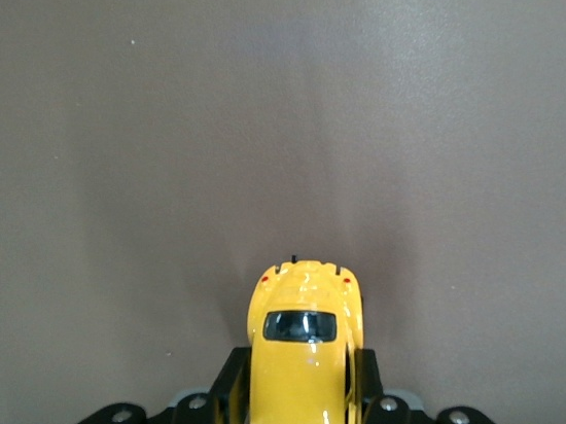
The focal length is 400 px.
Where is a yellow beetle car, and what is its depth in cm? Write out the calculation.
Position in the image: (305, 322)
Endpoints: (251, 364), (354, 364)
Span in the image = 354 − 251 = 103 px
Actual span ≈ 3.6 cm
Depth = focal length × actual span ÷ span in the image = 400 × 3.6 ÷ 103 = 14.0 cm
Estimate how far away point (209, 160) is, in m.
0.170
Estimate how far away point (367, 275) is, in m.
0.166
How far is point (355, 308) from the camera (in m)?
0.150
